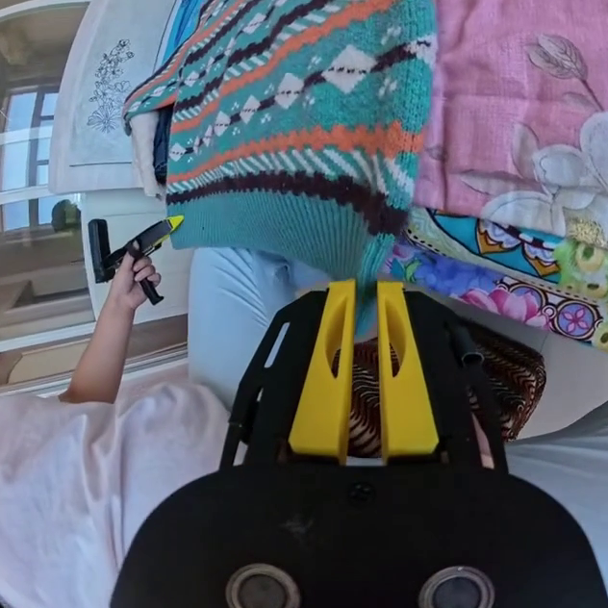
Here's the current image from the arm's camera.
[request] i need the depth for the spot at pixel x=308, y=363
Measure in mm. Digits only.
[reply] 83
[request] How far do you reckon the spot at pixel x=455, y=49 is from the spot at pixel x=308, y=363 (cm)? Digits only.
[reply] 15.9
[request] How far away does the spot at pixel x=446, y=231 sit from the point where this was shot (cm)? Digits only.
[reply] 13.9
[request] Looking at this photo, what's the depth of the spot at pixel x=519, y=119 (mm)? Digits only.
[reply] 75
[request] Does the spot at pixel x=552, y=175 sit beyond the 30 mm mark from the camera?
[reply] Yes.
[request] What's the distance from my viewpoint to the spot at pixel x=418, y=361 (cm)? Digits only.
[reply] 7.6
